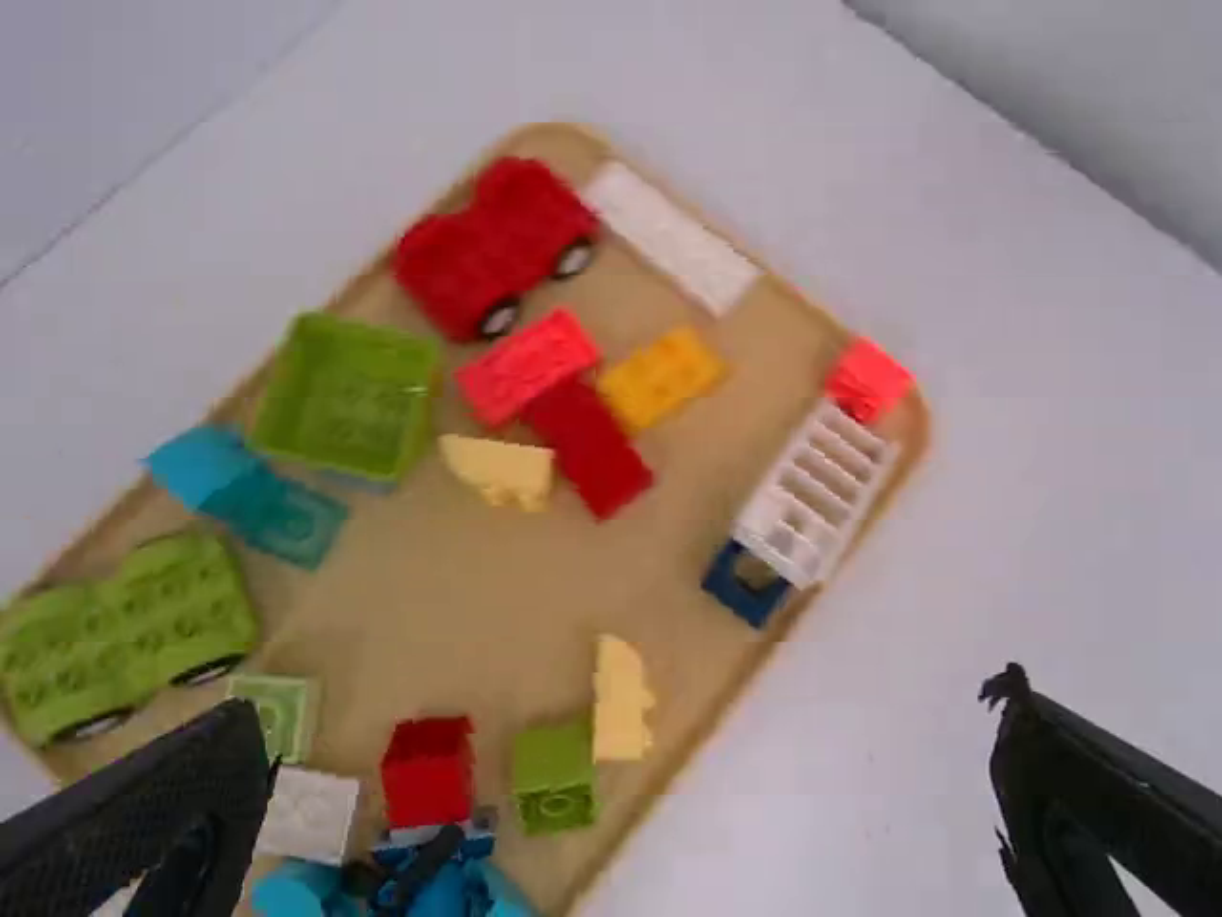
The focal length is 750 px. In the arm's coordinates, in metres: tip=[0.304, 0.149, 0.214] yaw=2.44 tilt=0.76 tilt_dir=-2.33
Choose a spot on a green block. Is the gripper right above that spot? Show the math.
Green block: pixel (554, 755)
Spot straight below the gripper: (603, 712)
Error right in the picture ≈ -0.020 m
Error up in the picture ≈ -0.017 m
Picture right, in the arm's axes = (cos(yaw), sin(yaw)) = (cos(2.44), sin(2.44)) = (-0.764, 0.645)
Picture up, in the arm's axes = (-sin(yaw), cos(yaw)) = (-0.645, -0.764)
Move = error right * picture right + error up * picture up = -0.020 * (-0.764, 0.645) + (-0.017) * (-0.645, -0.764) = (0.026, 0.000) m
Target = tip + move = (0.304, 0.149) + (0.026, 0.000) = (0.330, 0.149) m
Distance to move = sqrt(0.026^2 + 0.000^2) = 0.026 m
Lined up (within 0.02 m)? 0.026 >= 0.02, so no
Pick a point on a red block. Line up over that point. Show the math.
Red block: pixel (569, 419)
Spot straight below the gripper: (603, 712)
Error right in the picture ≈ -0.016 m
Error up in the picture ≈ 0.127 m
Picture right, in the arm's axes = (cos(yaw), sin(yaw)) = (cos(2.44), sin(2.44)) = (-0.764, 0.645)
Picture up, in the arm's axes = (-sin(yaw), cos(yaw)) = (-0.645, -0.764)
Move = error right * picture right + error up * picture up = -0.016 * (-0.764, 0.645) + 0.127 * (-0.645, -0.764) = (-0.070, -0.107) m
Target = tip + move = (0.304, 0.149) + (-0.070, -0.107) = (0.234, 0.042) m
Distance to move = sqrt((-0.070)^2 + (-0.107)^2) = 0.128 m
Lined up already (within 0.02 m)? 0.128 >= 0.02, so no
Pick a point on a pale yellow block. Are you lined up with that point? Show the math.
Pale yellow block: pixel (510, 472)
Spot straight below the gripper: (603, 712)
Error right in the picture ≈ -0.040 m
Error up in the picture ≈ 0.098 m
Picture right, in the arm's axes = (cos(yaw), sin(yaw)) = (cos(2.44), sin(2.44)) = (-0.764, 0.645)
Picture up, in the arm's axes = (-sin(yaw), cos(yaw)) = (-0.645, -0.764)
Move = error right * picture right + error up * picture up = -0.040 * (-0.764, 0.645) + 0.098 * (-0.645, -0.764) = (-0.033, -0.101) m
Target = tip + move = (0.304, 0.149) + (-0.033, -0.101) = (0.271, 0.048) m
Distance to move = sqrt((-0.033)^2 + (-0.101)^2) = 0.106 m
Lined up (within 0.02 m)? 0.106 >= 0.02, so no
